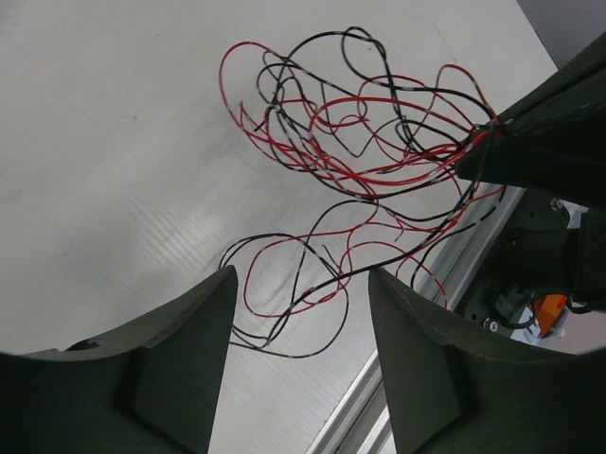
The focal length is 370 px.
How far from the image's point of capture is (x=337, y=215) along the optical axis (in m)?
0.295

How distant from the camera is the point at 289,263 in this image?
27.9 centimetres

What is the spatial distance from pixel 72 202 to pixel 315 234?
16.6cm

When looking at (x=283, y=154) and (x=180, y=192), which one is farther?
(x=283, y=154)

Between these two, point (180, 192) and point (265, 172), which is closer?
point (180, 192)

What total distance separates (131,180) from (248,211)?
8.0 cm

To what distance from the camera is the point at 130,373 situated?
2.41 inches

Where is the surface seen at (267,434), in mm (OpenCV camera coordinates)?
(-18, 146, 271)

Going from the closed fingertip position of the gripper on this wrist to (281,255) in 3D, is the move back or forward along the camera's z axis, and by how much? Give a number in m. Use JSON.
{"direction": "forward", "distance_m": 0.127}

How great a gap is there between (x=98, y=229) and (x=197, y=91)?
116 mm

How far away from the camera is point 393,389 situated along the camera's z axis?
10.6 cm

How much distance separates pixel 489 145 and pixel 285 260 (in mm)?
166

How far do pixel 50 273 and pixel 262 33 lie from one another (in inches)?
8.72

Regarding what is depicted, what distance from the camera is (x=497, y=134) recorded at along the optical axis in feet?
0.476

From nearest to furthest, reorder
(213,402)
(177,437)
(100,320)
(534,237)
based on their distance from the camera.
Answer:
(177,437) → (213,402) → (100,320) → (534,237)

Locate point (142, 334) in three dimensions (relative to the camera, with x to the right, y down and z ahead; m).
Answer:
(-0.033, 0.022, 0.081)

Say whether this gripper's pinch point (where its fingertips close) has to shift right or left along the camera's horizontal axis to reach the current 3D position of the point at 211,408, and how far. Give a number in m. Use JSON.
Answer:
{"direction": "left", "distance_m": 0.023}

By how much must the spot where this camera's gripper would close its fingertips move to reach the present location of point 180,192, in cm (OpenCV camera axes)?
(-7.5, -4.7, 10.3)

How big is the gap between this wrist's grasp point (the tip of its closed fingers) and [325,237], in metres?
0.145

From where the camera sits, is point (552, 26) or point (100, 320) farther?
point (552, 26)

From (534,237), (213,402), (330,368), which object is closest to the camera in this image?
(213,402)

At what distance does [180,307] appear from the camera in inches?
3.90

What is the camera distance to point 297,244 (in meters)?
0.282

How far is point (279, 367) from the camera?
0.275 meters

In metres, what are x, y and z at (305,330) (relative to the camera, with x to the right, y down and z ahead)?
(0.009, 0.072, 0.283)

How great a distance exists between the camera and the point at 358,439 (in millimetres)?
303

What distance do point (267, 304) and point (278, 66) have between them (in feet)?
0.587
